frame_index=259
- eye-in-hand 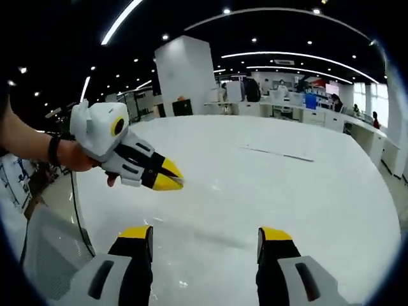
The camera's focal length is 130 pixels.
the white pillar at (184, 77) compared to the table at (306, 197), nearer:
The table
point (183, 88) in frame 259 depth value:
2382 millimetres
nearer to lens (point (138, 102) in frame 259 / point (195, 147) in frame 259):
Point (195, 147) in frame 259
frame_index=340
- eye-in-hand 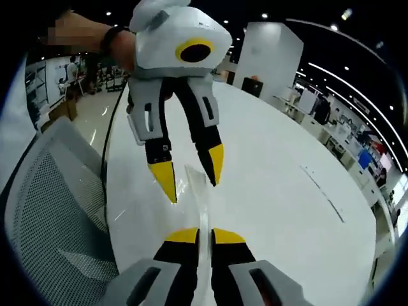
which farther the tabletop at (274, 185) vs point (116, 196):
The tabletop at (274, 185)
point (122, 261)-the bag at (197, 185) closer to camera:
Point (122, 261)
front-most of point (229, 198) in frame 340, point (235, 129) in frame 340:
Point (229, 198) in frame 340
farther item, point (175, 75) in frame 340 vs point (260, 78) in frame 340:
Point (260, 78) in frame 340
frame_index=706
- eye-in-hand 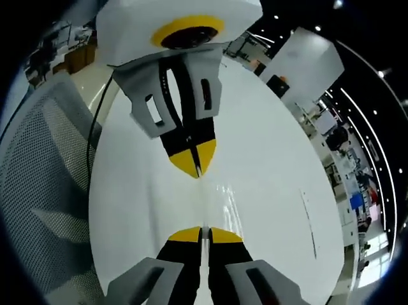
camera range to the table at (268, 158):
386 millimetres
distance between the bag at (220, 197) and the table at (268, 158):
229 millimetres
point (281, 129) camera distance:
586 millimetres
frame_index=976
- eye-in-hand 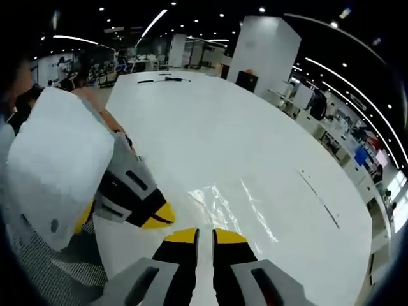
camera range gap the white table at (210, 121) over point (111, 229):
322 millimetres
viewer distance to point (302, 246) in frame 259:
151 millimetres
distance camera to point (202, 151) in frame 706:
133 millimetres
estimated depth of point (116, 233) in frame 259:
217 millimetres
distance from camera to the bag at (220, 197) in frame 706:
249 millimetres
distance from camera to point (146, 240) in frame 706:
157 millimetres
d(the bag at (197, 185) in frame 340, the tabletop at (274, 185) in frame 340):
198 millimetres
